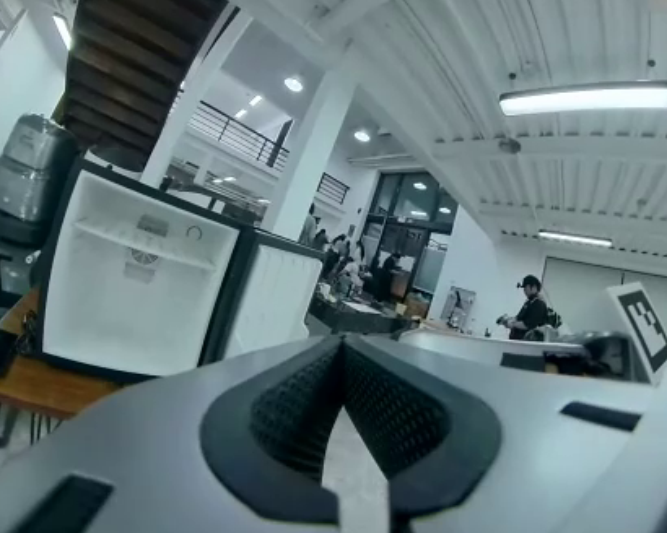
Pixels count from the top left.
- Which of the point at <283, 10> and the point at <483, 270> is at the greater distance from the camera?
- The point at <483, 270>.
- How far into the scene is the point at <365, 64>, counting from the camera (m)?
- Approximately 1.64 m.
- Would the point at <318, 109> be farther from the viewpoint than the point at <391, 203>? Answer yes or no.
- No.
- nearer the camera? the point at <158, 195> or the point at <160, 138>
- The point at <158, 195>.
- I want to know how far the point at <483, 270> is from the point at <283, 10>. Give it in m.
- Approximately 4.64 m.
